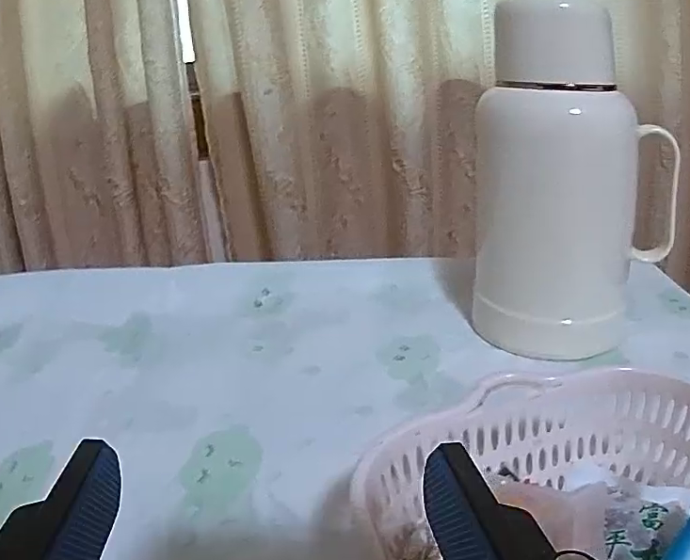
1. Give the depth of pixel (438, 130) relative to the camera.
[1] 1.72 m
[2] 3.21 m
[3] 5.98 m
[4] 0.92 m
4
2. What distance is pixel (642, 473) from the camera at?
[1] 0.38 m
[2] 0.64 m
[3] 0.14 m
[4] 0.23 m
4
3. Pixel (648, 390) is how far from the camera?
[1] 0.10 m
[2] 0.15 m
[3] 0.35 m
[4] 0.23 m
4
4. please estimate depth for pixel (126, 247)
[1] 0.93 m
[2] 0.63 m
1
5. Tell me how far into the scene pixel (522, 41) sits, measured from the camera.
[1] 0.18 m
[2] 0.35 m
2
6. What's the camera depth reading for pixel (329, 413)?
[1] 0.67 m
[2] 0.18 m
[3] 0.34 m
3
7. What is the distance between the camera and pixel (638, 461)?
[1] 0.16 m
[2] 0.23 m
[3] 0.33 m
2
